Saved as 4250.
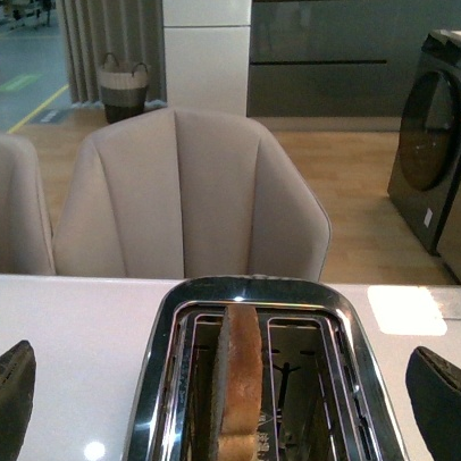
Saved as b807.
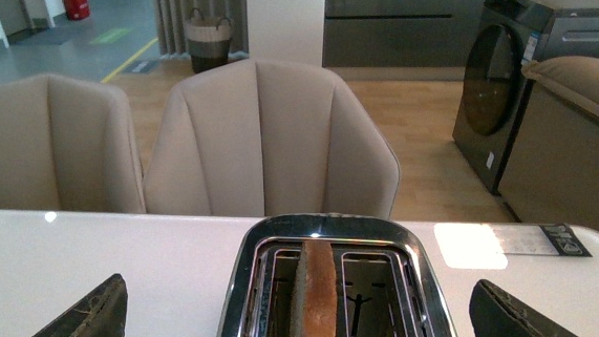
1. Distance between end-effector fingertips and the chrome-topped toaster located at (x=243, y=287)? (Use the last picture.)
8.4 inches
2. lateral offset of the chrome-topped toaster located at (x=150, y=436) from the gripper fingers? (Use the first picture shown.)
left 1.0 inches
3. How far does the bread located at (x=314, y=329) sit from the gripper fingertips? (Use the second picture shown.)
5.3 inches
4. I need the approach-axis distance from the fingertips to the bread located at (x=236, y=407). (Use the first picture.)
3.2 inches
